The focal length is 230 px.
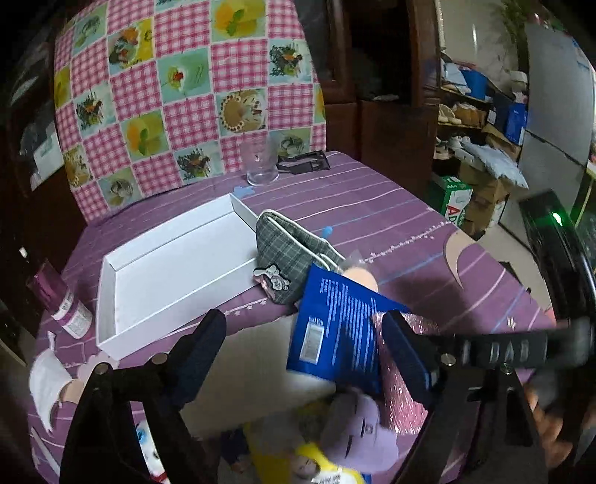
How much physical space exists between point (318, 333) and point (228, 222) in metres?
0.289

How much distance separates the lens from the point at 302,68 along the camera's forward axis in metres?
0.420

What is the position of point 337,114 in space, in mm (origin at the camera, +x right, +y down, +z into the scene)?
(99, -394, 576)

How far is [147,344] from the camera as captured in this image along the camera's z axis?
209mm

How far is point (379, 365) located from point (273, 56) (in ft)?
1.898

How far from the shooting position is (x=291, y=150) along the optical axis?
0.596 metres

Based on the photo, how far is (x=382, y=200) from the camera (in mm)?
396

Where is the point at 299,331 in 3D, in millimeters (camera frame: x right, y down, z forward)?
(-3, 56, 151)

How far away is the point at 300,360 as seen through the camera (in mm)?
138

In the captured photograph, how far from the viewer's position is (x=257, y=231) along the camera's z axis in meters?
0.204

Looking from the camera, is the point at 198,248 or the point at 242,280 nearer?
the point at 242,280

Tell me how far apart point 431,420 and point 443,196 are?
109.7 centimetres

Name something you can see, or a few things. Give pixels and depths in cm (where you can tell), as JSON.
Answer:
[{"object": "grey plaid pouch", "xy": [293, 257], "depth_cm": 20.6}, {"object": "pink checked cloth", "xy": [186, 93], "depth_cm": 37.0}, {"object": "sponge", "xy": [400, 387]}, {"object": "clear glass", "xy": [260, 163]}, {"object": "purple bottle", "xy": [62, 305]}, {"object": "empty white tray", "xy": [111, 297], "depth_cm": 25.4}]

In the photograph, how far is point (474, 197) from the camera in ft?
3.060

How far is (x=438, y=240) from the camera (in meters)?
0.303

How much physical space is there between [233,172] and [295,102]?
24.4 centimetres

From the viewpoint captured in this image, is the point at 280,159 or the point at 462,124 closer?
the point at 280,159

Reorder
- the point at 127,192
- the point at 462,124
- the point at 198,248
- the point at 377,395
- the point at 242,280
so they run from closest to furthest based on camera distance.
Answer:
the point at 377,395
the point at 242,280
the point at 198,248
the point at 127,192
the point at 462,124
